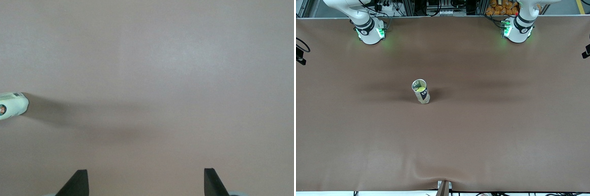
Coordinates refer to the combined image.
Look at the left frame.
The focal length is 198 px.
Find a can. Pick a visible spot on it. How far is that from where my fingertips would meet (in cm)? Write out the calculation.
Where the fingertips would meet: pixel (146, 172), depth ≈ 16.4 cm
Can: pixel (11, 106), depth ≈ 53.6 cm
Forward = object depth − fingertip depth = 53.6 − 16.4 = 37.2 cm
Right of the fingertips ≈ -39.6 cm
Down from the fingertips ≈ -4.5 cm
Distance = √(forward² + right² + down²) = √(37.2² + (-39.6)² + (-4.5)²) = 54.5 cm
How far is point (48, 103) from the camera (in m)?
0.622
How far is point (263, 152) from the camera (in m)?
0.653
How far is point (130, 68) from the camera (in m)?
0.611
